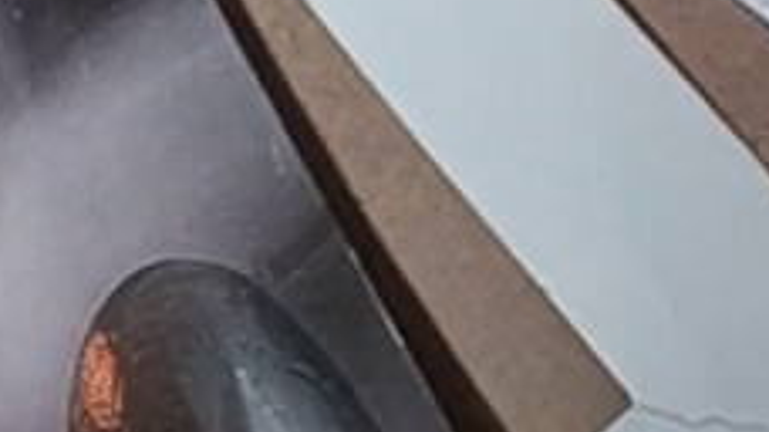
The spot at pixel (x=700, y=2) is 0.0 cm above the counter.
